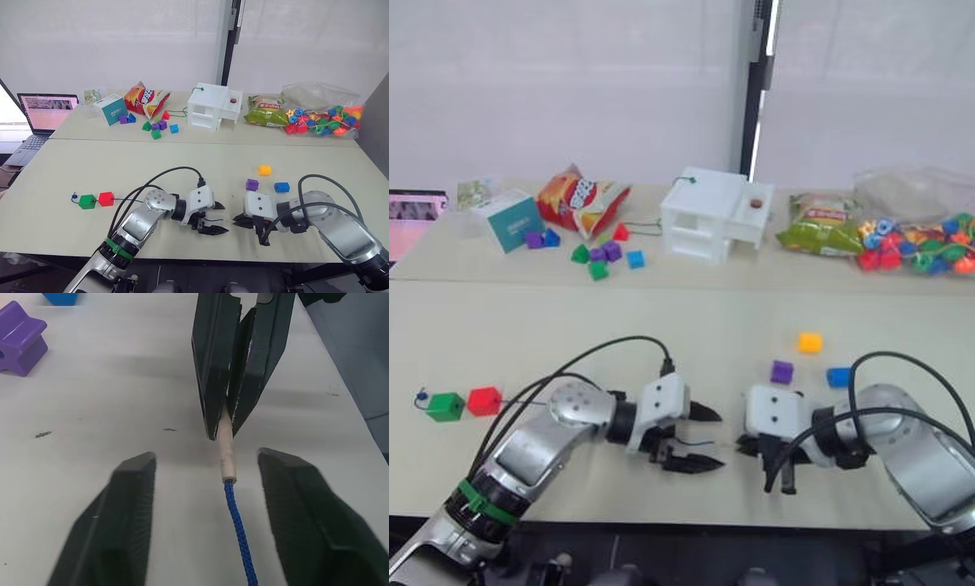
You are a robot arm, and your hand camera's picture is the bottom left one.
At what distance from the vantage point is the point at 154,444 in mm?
136

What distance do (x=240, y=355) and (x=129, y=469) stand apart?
60 millimetres

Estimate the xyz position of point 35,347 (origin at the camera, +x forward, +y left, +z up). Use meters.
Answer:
(0.167, 0.096, 0.056)

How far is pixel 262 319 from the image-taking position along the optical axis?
4.04 inches

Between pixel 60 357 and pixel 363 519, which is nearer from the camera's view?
pixel 363 519

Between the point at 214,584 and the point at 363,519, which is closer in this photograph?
the point at 363,519

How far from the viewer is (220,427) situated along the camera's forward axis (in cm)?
10.6

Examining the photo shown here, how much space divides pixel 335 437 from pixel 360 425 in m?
0.017

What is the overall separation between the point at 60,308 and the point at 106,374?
3.77 inches

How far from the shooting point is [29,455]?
0.424 feet

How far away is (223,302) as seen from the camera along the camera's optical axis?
9.9cm

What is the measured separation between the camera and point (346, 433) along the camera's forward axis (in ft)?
0.489

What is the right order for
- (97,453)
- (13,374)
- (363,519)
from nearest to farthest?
(363,519) → (97,453) → (13,374)

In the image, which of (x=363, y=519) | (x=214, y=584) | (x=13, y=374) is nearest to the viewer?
(x=363, y=519)

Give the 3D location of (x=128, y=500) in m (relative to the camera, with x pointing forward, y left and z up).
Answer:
(0.070, 0.016, -0.015)

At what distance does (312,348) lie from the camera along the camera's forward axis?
0.195 m

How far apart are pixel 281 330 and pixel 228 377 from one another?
1.03 inches

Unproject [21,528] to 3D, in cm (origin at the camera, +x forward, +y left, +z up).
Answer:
(10.9, 6.8, -3.5)

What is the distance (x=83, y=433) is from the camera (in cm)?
13.8

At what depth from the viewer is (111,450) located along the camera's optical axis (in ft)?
0.435

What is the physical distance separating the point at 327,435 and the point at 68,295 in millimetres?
203
